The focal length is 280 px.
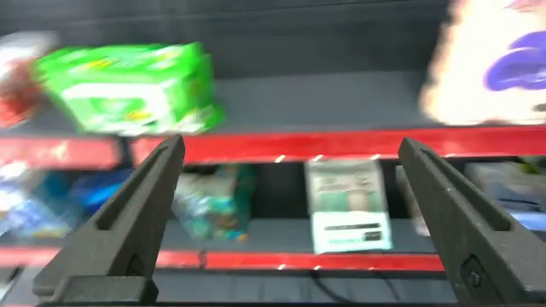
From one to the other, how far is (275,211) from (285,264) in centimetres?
13.9

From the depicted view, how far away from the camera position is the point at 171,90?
12.97 inches

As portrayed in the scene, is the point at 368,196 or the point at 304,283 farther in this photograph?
the point at 304,283

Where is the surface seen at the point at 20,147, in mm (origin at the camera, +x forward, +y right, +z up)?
(423, -379, 16)

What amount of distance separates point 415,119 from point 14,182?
2.747 ft

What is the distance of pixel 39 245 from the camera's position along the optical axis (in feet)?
2.497

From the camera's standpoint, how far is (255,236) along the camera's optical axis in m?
0.708

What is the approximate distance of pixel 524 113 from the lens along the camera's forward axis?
0.334 meters

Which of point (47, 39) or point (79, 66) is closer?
point (79, 66)

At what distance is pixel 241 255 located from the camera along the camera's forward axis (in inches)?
26.67

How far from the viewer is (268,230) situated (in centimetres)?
71.7

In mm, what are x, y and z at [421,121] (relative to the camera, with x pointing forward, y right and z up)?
(376, 201, 49)

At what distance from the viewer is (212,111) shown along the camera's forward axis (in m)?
0.388

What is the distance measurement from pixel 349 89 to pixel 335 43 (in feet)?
0.498

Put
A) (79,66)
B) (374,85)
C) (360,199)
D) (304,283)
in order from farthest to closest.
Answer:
(304,283) → (360,199) → (374,85) → (79,66)

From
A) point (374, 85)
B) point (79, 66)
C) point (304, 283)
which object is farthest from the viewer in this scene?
point (304, 283)

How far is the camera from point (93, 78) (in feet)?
1.082

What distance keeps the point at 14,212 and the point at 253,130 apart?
2.349 ft

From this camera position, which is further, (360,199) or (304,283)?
(304,283)

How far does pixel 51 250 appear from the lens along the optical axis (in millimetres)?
748

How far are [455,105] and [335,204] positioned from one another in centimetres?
37.5

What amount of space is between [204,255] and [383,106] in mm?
533

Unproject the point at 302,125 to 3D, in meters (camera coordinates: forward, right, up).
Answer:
(0.384, 0.042, 0.044)
